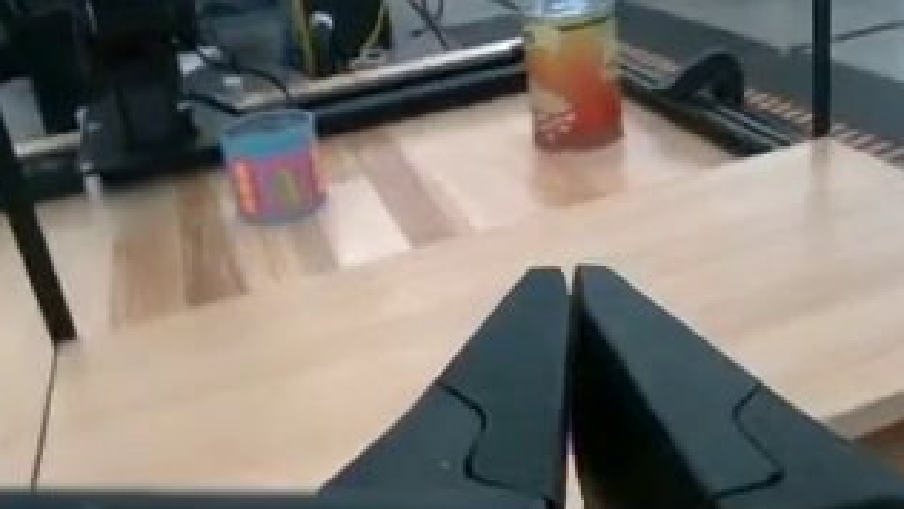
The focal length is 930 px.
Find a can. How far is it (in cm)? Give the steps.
Pixel: (573, 50)
Edge pixels: (526, 74), (617, 67)
Size in pixels = √((617 - 526)² + (74 - 67)²) = 91 px
Real size ≈ 6.5 cm
Depth = focal length × real size / size in pixels = 930 × 6.5 / 91 = 66.4 cm
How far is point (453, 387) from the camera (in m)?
0.07
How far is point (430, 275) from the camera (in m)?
0.42
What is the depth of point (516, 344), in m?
0.08
